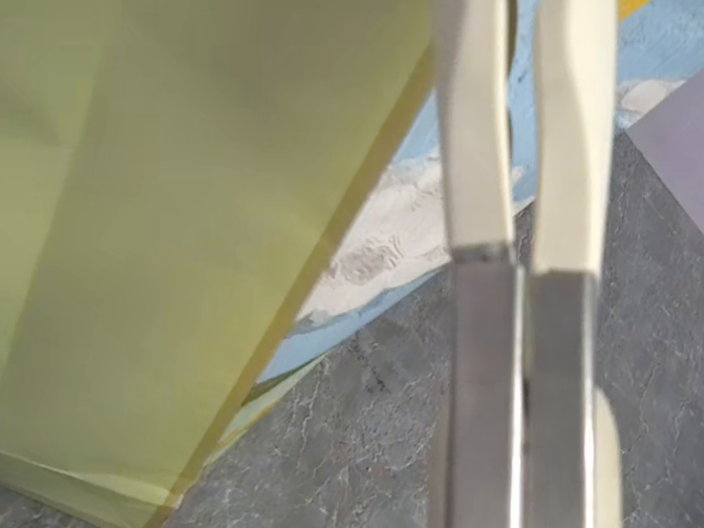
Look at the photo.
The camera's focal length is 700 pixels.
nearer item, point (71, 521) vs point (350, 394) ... point (71, 521)
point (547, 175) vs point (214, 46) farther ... point (214, 46)
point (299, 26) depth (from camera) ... 10.6 cm
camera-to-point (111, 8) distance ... 11.4 cm
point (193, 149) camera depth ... 12.8 cm
